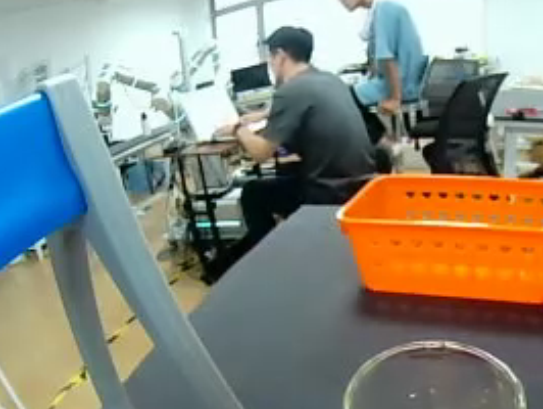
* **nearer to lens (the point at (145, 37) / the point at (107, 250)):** The point at (107, 250).
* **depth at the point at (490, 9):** 4.27 metres.
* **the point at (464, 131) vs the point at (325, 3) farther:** The point at (325, 3).
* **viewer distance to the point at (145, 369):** 0.42 metres.
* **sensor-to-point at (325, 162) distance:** 1.73 metres.
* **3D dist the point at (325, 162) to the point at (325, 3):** 4.32 metres.
